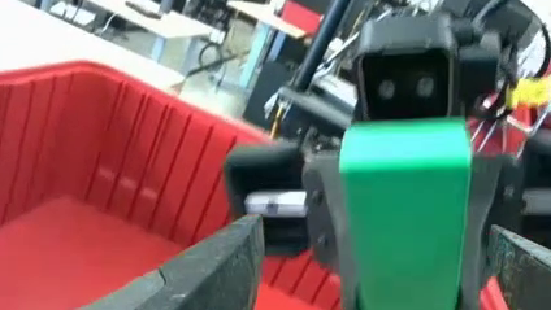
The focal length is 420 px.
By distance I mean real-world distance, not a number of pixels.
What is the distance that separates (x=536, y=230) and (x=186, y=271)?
168mm

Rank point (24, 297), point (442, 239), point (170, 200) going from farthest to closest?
point (170, 200)
point (24, 297)
point (442, 239)

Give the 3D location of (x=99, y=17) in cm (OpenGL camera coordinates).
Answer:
(-143.6, 113.8, -371.4)

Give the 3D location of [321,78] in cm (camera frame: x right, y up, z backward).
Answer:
(14.1, 23.0, -126.1)

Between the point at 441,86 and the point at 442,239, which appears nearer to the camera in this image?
the point at 442,239

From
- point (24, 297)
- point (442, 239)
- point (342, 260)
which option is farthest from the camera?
point (24, 297)

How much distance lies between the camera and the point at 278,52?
12.465 feet

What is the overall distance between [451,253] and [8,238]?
1.617 ft

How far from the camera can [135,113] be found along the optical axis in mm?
537

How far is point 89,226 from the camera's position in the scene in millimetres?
555

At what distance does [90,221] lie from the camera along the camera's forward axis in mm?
564

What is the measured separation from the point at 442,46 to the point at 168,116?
0.41 metres

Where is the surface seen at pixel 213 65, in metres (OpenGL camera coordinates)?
(-0.577, 0.861, -4.185)

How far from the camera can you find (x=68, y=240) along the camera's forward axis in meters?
0.53

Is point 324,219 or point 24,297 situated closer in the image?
point 324,219

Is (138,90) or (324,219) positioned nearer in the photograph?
(324,219)

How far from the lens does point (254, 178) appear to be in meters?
0.22

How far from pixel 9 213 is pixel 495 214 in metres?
0.50

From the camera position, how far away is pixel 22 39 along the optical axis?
1.01 metres

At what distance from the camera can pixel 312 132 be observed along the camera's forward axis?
115.7 cm

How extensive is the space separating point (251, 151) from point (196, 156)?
332 mm

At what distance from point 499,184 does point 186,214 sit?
45.2 cm

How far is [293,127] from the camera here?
46.57 inches
